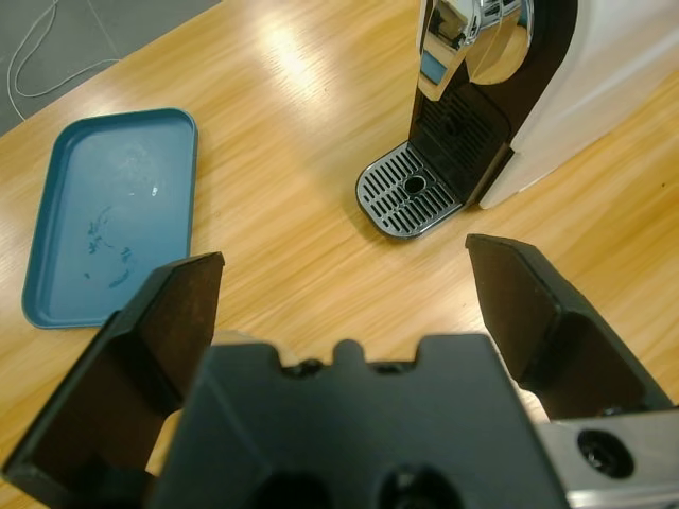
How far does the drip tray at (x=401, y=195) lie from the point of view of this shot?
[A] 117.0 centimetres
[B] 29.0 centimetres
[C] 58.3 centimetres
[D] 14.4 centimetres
B
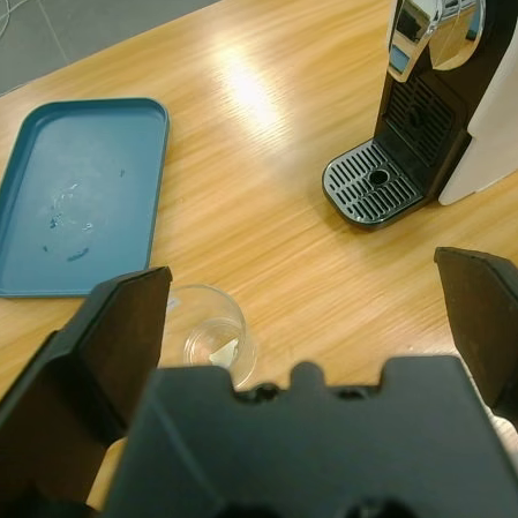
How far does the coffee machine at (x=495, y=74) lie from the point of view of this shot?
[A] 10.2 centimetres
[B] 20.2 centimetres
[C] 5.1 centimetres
B
